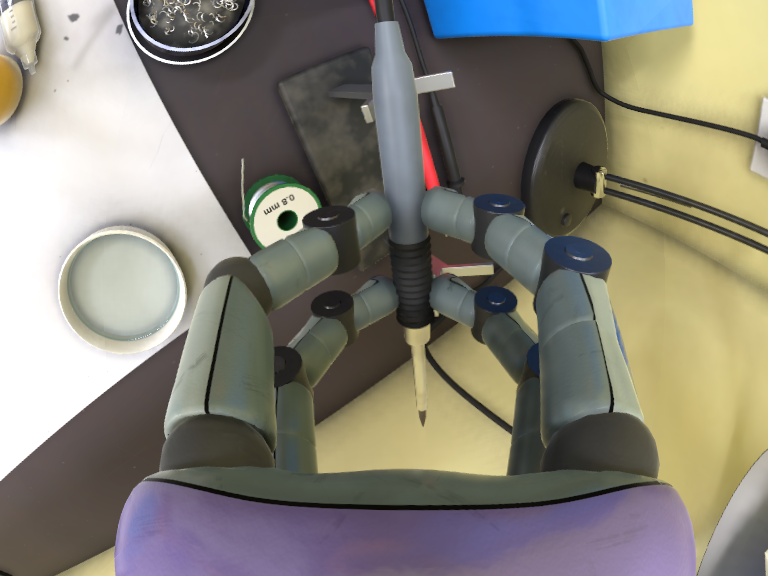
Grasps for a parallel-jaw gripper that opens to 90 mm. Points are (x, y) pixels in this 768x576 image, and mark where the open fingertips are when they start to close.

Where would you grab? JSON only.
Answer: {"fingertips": [[58, 270], [189, 295]]}

